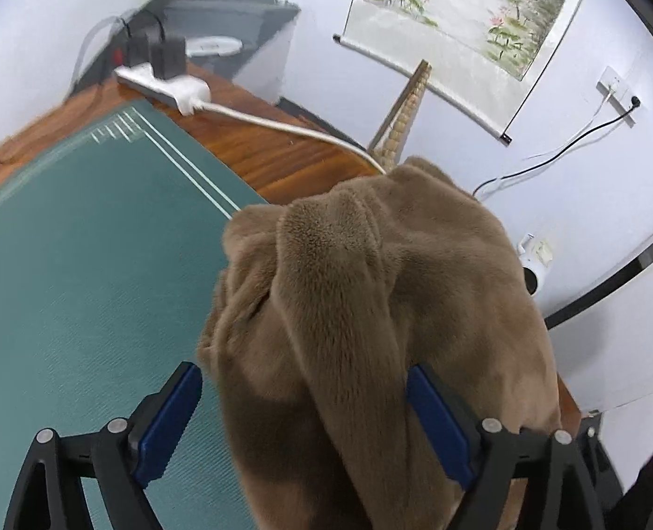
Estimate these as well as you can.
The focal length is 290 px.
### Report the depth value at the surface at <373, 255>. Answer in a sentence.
The surface at <373, 255> has a depth from the camera of 144 mm.

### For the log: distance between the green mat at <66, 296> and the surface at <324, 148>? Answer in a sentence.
From the green mat at <66, 296> to the surface at <324, 148> it is 327 mm.

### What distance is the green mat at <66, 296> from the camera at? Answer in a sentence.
The green mat at <66, 296> appears at a camera distance of 169 mm.

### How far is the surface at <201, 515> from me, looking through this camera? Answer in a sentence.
Relative to the camera, the surface at <201, 515> sits at a depth of 123 mm.

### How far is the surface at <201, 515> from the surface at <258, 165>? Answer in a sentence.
The distance from the surface at <201, 515> to the surface at <258, 165> is 329 mm.

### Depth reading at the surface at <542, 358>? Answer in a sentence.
From the viewpoint of this photo, the surface at <542, 358> is 153 mm away.

